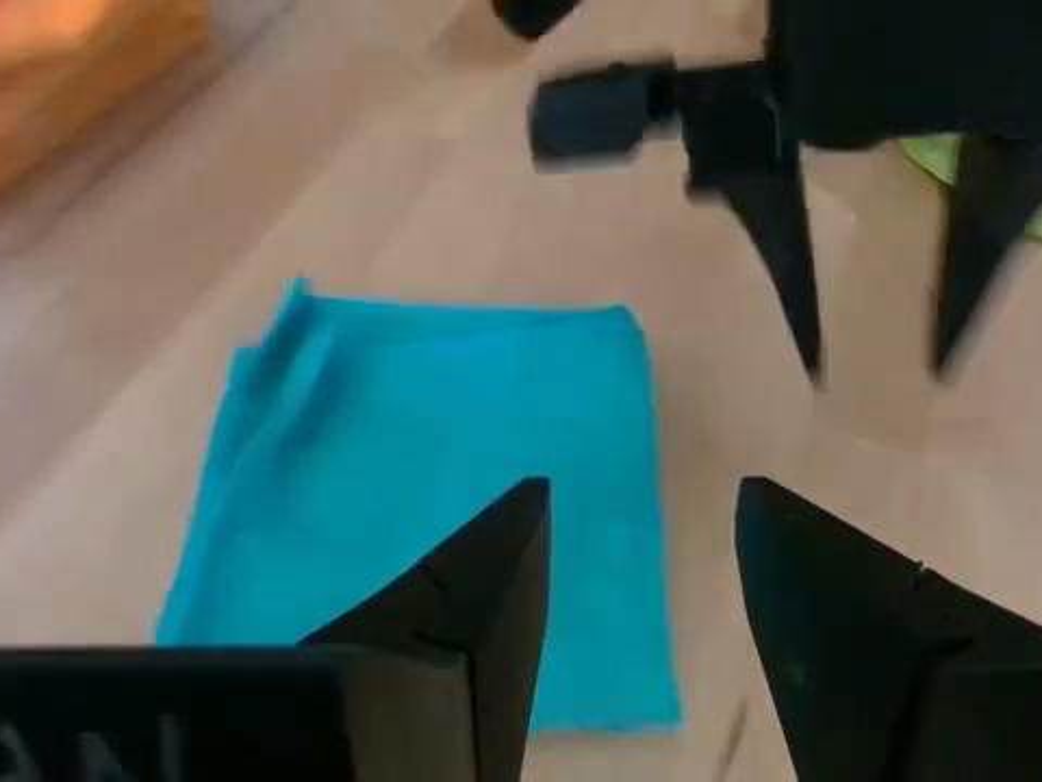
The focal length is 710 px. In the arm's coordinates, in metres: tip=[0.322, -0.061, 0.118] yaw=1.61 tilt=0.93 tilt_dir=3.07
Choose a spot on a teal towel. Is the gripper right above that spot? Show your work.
Teal towel: pixel (402, 405)
Where the gripper would land: (554, 686)
Gap right in the image ≈ -0.058 m
Gap up in the image ≈ 0.096 m
Image right, in the arm's axes = (cos(yaw), sin(yaw)) = (cos(1.61), sin(1.61)) = (-0.039, 0.999)
Image up, in the arm's axes = (-sin(yaw), cos(yaw)) = (-0.999, -0.039)
Move = gap right * image right + gap up * image up = -0.058 * (-0.039, 0.999) + 0.096 * (-0.999, -0.039) = (-0.094, -0.062) m
New position = tip + move = (0.322, -0.061) + (-0.094, -0.062) = (0.228, -0.123) m
Length of the move = sqrt((-0.094)^2 + (-0.062)^2) = 0.113 m
Lined up (within 0.02 m)? 0.113 >= 0.02, so no
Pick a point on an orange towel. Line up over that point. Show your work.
Orange towel: pixel (1, 68)
Where the gripper would land: (554, 686)
Gap right in the image ≈ -0.214 m
Gap up in the image ≈ 0.198 m
Image right, in the arm's axes = (cos(yaw), sin(yaw)) = (cos(1.61), sin(1.61)) = (-0.039, 0.999)
Image up, in the arm's axes = (-sin(yaw), cos(yaw)) = (-0.999, -0.039)
Move = gap right * image right + gap up * image up = -0.214 * (-0.039, 0.999) + 0.198 * (-0.999, -0.039) = (-0.189, -0.222) m
New position = tip + move = (0.322, -0.061) + (-0.189, -0.222) = (0.133, -0.283) m
Length of the move = sqrt((-0.189)^2 + (-0.222)^2) = 0.292 m
Already lined up (within 0.02 m)? 0.292 >= 0.02, so no
